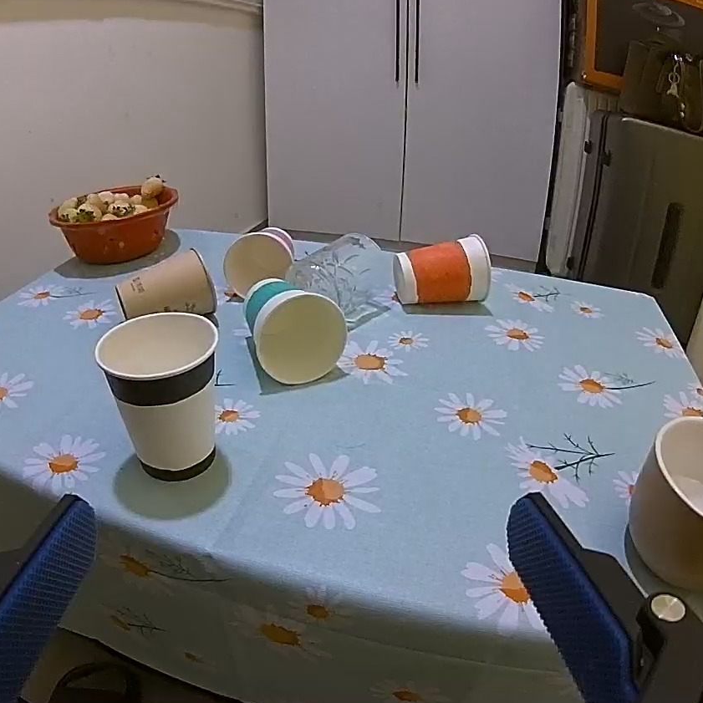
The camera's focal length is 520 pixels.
Is the black-banded white cup thinner than 0.03m across? Return JSON.
Answer: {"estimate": false}
Does the black-banded white cup have to move left or right to be centred horizontally in the picture? Return JSON.
Answer: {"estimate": "right"}
